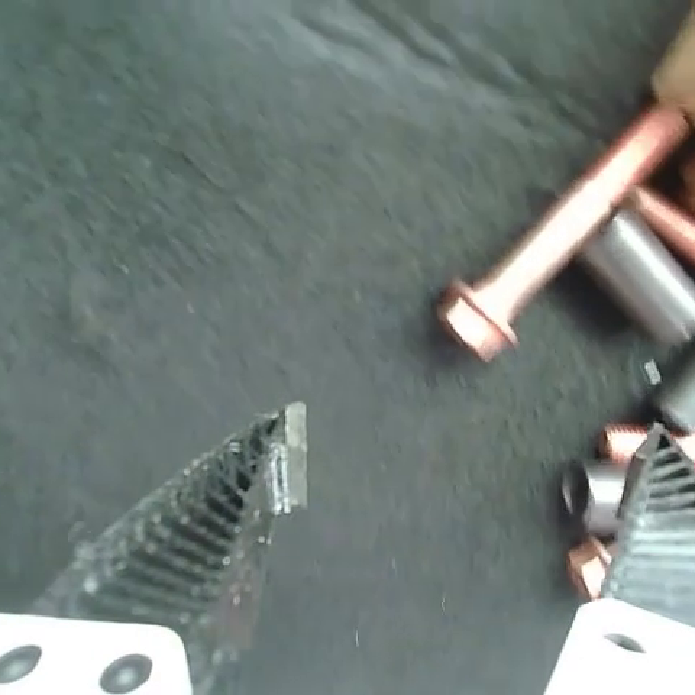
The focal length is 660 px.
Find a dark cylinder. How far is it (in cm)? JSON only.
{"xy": [632, 264], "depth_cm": 15.1}
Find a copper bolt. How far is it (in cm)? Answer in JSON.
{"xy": [477, 312], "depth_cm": 14.4}
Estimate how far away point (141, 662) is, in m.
0.07
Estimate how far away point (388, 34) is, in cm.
14.4
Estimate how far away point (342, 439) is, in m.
0.16
